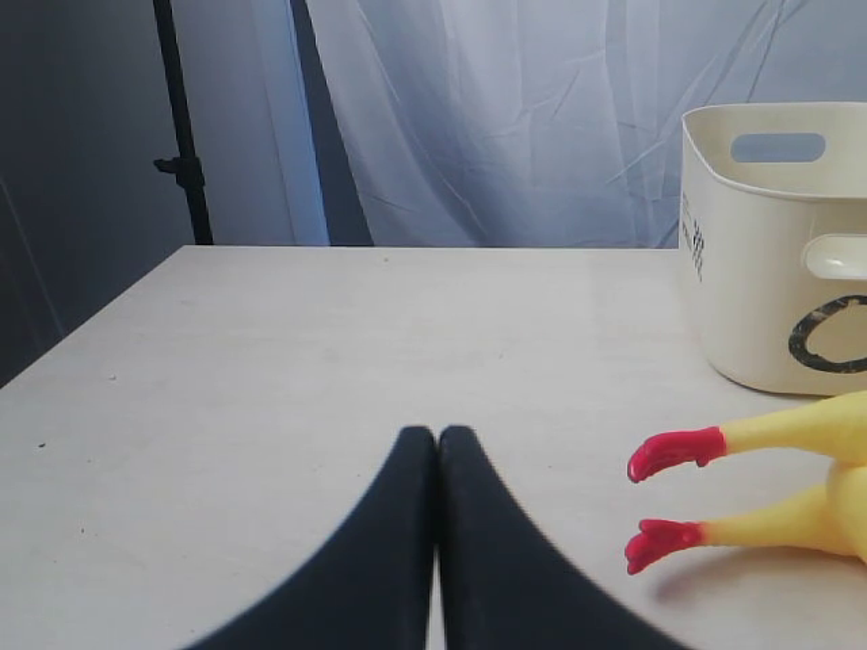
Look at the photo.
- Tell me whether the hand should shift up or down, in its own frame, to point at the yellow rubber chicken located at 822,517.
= down
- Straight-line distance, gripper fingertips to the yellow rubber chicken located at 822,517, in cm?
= 27.9
